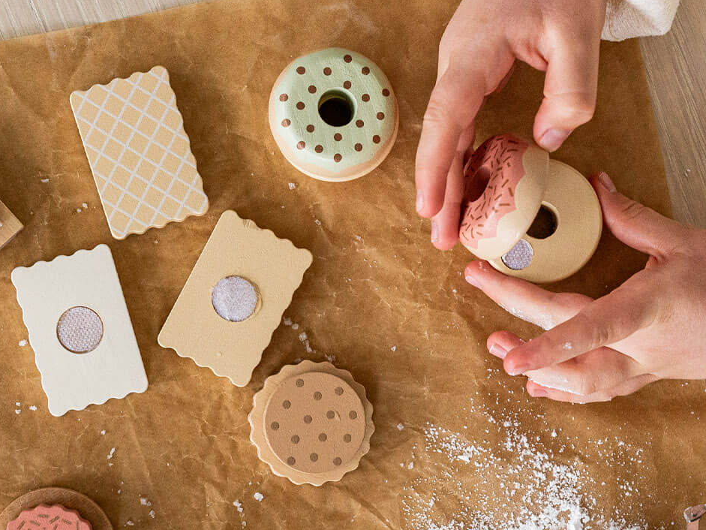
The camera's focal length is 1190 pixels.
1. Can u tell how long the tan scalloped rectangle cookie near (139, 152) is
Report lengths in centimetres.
5.0 centimeters.
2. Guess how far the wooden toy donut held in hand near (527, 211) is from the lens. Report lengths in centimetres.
36.3 centimeters.
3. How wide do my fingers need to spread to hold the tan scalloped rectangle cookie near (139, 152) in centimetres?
3.4 centimeters.
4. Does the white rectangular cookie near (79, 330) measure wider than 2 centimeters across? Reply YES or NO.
YES.
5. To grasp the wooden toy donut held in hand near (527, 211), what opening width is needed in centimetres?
4.1 centimeters.
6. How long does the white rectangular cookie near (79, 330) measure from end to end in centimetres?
5.0 centimeters.
